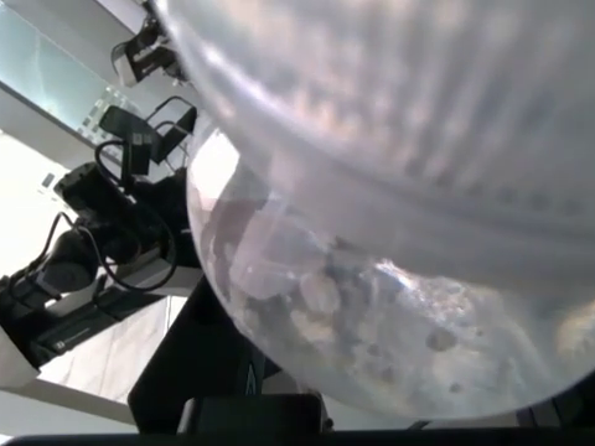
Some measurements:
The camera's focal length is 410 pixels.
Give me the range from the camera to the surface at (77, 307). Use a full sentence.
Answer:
The surface at (77, 307) lies at roughly 66.7 centimeters from the camera.
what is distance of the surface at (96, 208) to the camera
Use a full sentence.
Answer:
Along the camera's viewing axis, the surface at (96, 208) is 60.1 centimeters out.
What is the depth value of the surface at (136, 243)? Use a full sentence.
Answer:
By my estimate, the surface at (136, 243) is 61.9 centimeters from the camera.
